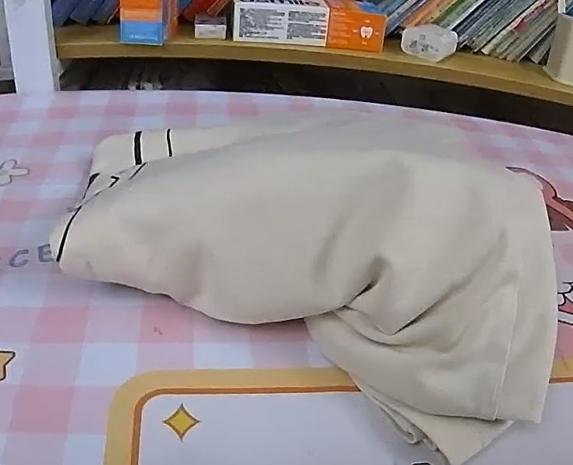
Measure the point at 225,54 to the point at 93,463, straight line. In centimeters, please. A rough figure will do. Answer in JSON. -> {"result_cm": 41}
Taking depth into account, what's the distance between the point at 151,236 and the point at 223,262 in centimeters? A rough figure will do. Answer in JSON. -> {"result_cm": 3}
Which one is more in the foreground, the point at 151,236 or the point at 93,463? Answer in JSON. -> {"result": "point at 93,463"}
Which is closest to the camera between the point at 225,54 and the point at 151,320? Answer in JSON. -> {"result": "point at 151,320"}
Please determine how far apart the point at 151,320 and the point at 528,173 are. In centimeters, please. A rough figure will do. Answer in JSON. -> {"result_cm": 34}
